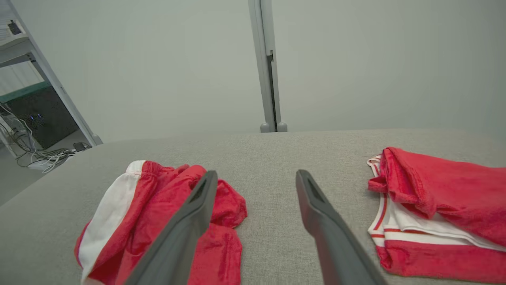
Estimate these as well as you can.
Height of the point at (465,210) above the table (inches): 1.6
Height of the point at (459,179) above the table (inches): 1.2
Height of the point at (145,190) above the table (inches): 3.5
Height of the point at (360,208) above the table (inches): 0.0
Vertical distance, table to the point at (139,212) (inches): 3.0
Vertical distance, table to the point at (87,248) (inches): 2.5
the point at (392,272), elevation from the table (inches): 0.0
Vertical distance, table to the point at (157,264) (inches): 6.1
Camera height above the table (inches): 8.2
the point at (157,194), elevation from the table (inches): 3.1
